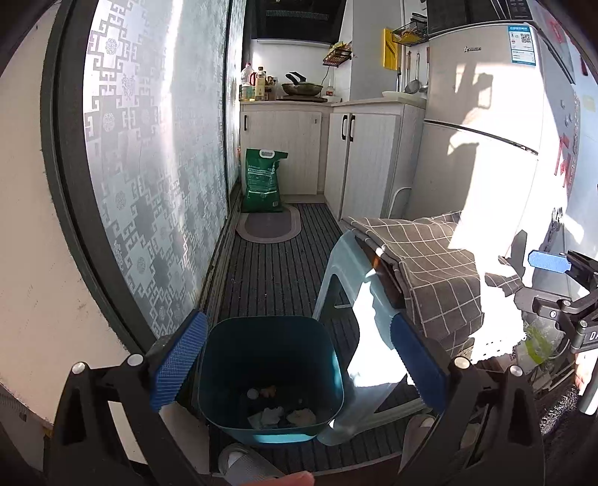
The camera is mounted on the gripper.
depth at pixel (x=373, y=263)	32.0 centimetres
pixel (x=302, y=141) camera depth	141.1 centimetres
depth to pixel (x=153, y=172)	35.6 centimetres
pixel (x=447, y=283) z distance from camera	24.6 centimetres
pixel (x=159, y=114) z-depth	33.4 centimetres
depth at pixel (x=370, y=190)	84.9 centimetres
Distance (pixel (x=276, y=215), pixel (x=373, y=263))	120.2 centimetres
